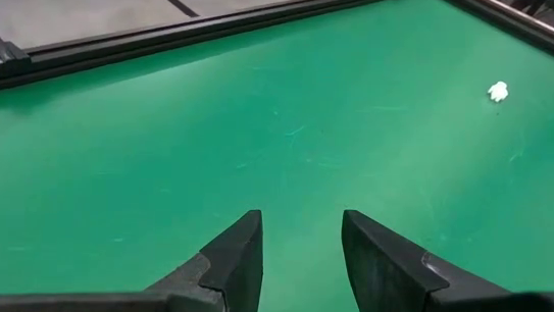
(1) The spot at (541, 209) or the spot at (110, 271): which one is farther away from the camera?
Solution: The spot at (541, 209)
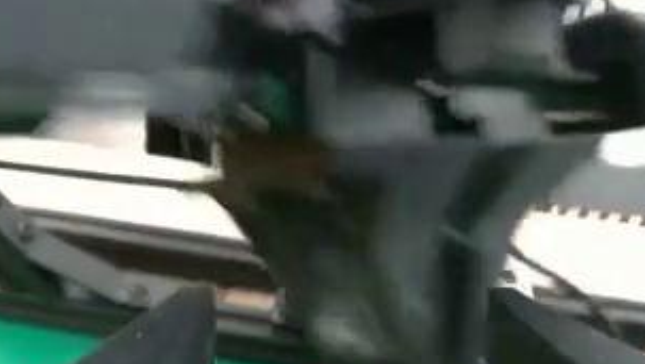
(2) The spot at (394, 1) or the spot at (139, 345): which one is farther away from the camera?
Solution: The spot at (394, 1)
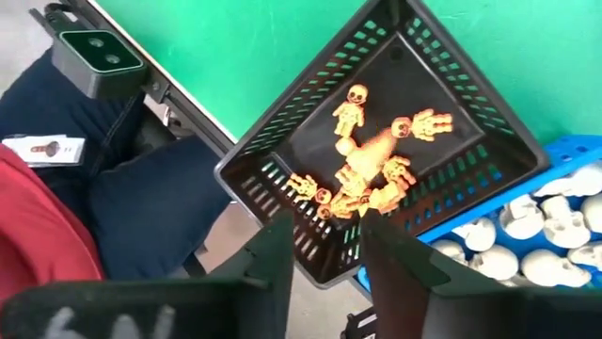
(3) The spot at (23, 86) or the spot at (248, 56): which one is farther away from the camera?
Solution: The spot at (23, 86)
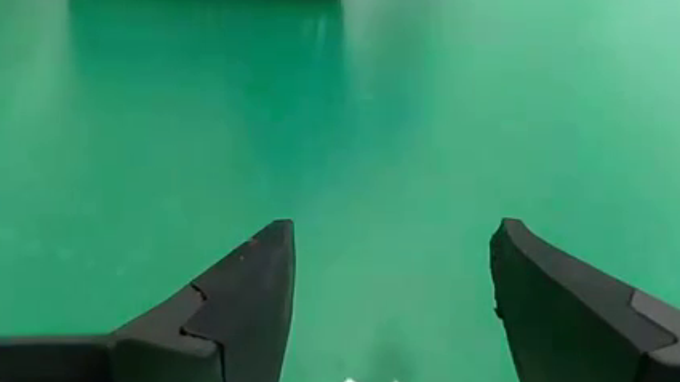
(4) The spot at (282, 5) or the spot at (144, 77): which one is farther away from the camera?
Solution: The spot at (282, 5)
